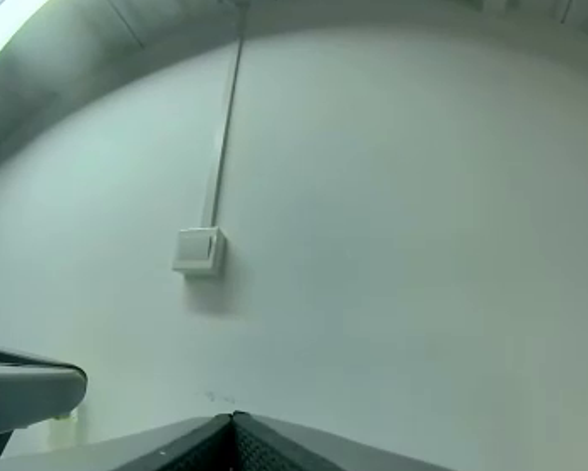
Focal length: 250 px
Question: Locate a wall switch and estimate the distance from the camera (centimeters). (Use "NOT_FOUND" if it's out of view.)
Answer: [195, 249], 44 centimeters

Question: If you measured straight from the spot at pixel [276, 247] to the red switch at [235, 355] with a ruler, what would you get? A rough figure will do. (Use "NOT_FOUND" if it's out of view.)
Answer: NOT_FOUND

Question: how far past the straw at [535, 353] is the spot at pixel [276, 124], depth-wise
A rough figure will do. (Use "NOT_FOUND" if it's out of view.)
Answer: NOT_FOUND

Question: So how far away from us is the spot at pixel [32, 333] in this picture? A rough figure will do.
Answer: The spot at pixel [32, 333] sits about 47 centimeters away.

